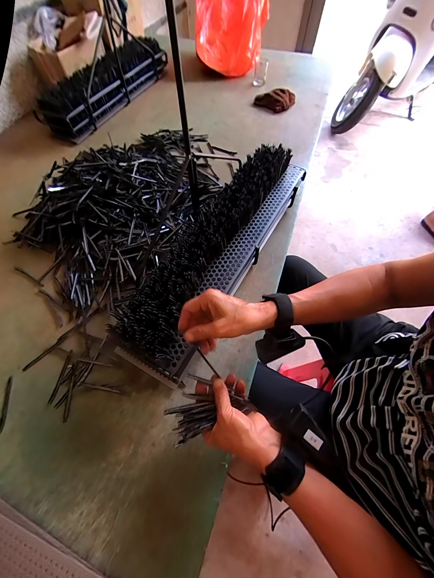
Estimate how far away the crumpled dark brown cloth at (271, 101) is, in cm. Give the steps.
Endpoints: (255, 107), (294, 93)
Physical span ≈ 14.9 cm
Apparent span = sqrt((294 - 255)^2 + (107 - 93)^2) = 41 px
Focal length ≈ 250 px
Depth = focal length * physical span / apparent span = 250 * 14.9 / 41 = 90.9 cm
